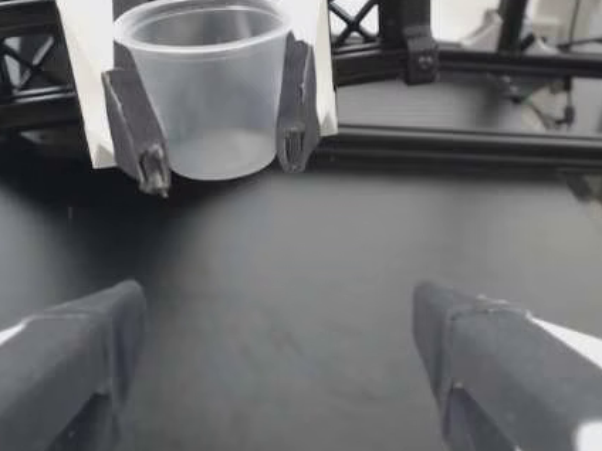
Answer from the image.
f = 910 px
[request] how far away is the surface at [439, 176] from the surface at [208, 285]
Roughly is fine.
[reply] 8in.
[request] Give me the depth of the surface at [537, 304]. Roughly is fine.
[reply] 19in.
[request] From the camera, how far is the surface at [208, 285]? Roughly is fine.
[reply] 19in.
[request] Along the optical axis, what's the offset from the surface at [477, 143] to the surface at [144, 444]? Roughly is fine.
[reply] -10in.
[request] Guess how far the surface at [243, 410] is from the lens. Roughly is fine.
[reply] 16in.
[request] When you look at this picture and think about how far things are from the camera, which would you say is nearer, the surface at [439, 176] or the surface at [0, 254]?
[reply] The surface at [0, 254].
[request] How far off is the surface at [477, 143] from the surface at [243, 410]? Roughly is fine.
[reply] 12in.
